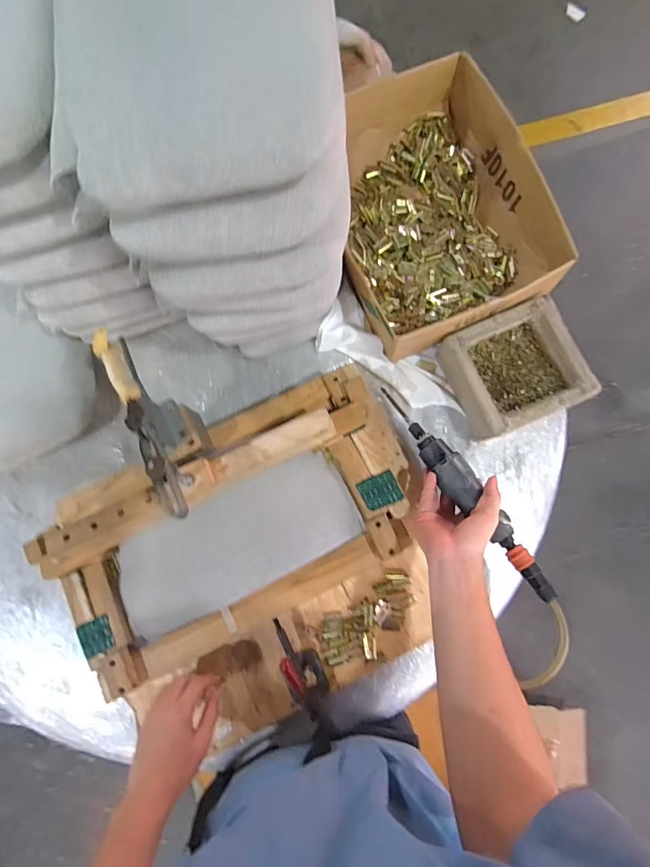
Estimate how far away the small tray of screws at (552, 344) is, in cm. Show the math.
Opposite edges: (456, 399), (576, 344)
True size across the view ≈ 19.5 cm
Size in pixels = √((576 − 456)² + (399 − 344)²) = 132 px
Focal length ≈ 410 px
Depth = focal length × true size ÷ size in pixels = 410 × 19.5 ÷ 132 = 60.6 cm
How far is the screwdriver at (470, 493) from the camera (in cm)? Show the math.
Opposite edges: (384, 388), (549, 603)
True size across the view ≈ 38.6 cm
Size in pixels = √((549 − 384)² + (603 − 388)²) = 271 px
Depth = focal length × true size ÷ size in pixels = 410 × 38.6 ÷ 271 = 58.4 cm
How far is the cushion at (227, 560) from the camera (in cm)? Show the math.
Opposite edges: (122, 602), (347, 488)
True size across the view ≈ 35.5 cm
Size in pixels = √((347 − 122)² + (602 − 488)²) = 252 px
Depth = focal length × true size ÷ size in pixels = 410 × 35.5 ÷ 252 = 57.8 cm
